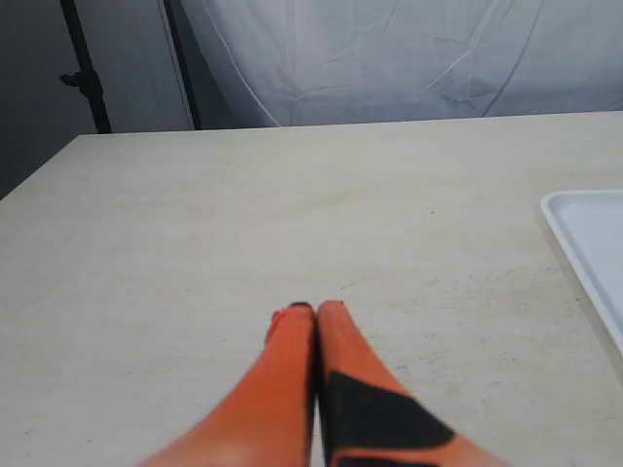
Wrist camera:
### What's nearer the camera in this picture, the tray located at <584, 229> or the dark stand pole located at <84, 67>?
the tray

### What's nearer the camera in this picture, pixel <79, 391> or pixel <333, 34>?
pixel <79, 391>

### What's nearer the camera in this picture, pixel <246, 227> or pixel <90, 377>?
pixel <90, 377>

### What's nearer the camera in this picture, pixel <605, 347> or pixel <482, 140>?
pixel <605, 347>

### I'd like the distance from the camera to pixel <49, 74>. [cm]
103.3 cm

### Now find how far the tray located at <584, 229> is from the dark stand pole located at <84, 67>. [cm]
72.0 cm

